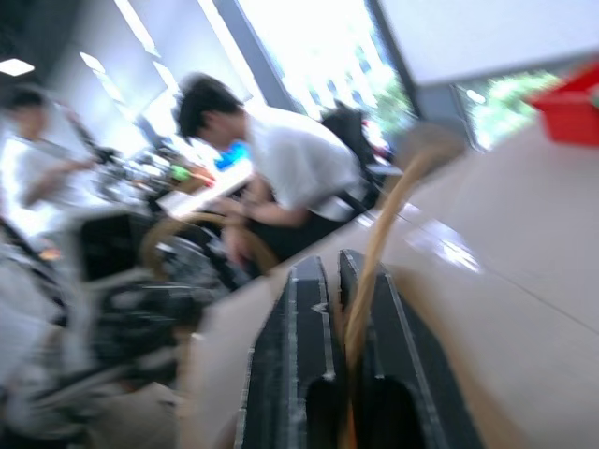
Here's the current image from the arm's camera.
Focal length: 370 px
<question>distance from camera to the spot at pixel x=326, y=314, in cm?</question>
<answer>6.7 centimetres</answer>
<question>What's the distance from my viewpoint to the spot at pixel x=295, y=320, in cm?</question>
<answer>6.7 centimetres</answer>
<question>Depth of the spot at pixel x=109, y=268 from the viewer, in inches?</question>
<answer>9.3 inches</answer>
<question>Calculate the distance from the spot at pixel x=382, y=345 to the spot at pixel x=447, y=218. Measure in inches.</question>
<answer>21.2 inches</answer>
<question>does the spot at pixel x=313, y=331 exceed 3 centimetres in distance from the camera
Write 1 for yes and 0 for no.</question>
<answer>1</answer>
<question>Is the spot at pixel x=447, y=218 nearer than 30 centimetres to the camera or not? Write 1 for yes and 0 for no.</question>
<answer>0</answer>
